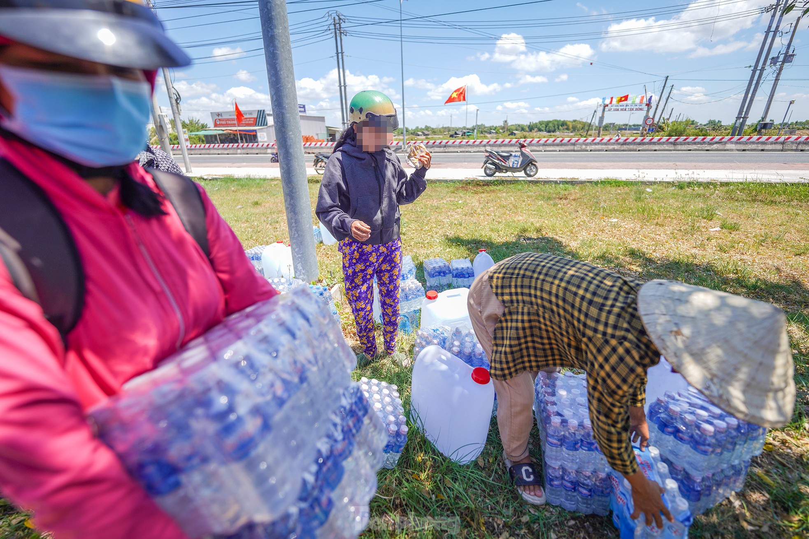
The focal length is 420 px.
Input: Would you say the conical straw hat located at (723, 348) or the beige trousers is farther from the camera? Answer in a sentence.
Output: When the conical straw hat located at (723, 348) and the beige trousers are compared by camera distance, the farther is the beige trousers.
Input: Along the viewing direction, how far away is the pack of bottled water located at (570, 444)? Answer in a sentence.
Output: The depth of the pack of bottled water located at (570, 444) is 143.7 cm.
Input: depth of the spot at (613, 307)
Answer in a sentence.
Output: The picture puts the spot at (613, 307) at a depth of 116.7 cm.
Input: Depth of the spot at (180, 426) from the viewer? Answer in a sentence.
Output: The spot at (180, 426) appears at a camera distance of 72.0 cm.
Input: From the camera, how far is the spot at (28, 111)? Answer in a sentence.
Output: The spot at (28, 111) appears at a camera distance of 71.1 cm.
Input: Could you estimate how far the spot at (102, 285) is from the camera? Answer in a sentence.
Output: From the viewpoint of this photo, the spot at (102, 285) is 75.1 cm away.
Input: How far does the beige trousers located at (508, 388) sit from the conical straw hat located at (723, 348)? Answer in a sentence.
Output: Between the conical straw hat located at (723, 348) and the beige trousers located at (508, 388), the distance is 67.6 cm.
